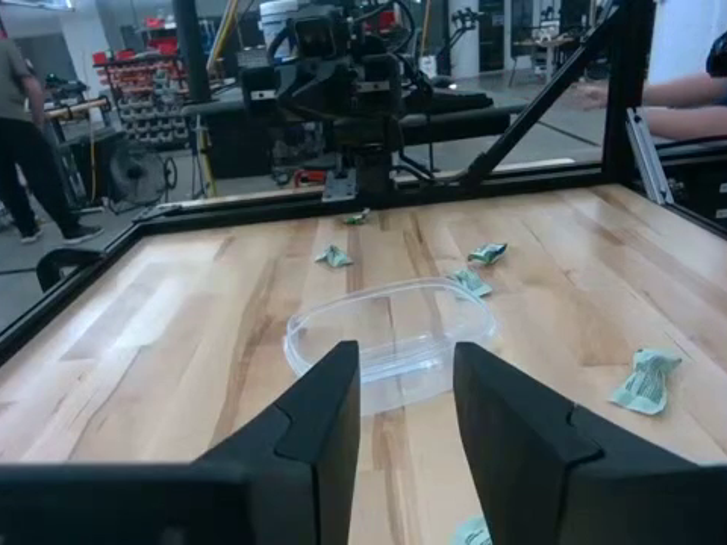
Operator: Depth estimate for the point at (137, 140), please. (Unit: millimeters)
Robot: Around 3321mm.
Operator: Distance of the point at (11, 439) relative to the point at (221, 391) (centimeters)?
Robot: Best guess: 15.2cm.
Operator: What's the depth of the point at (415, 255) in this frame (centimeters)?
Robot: Estimated at 56.2cm.
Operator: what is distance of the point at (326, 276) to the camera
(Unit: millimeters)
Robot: Depth: 536mm.
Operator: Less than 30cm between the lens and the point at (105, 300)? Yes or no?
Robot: no
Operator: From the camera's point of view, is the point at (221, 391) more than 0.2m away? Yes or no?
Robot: yes
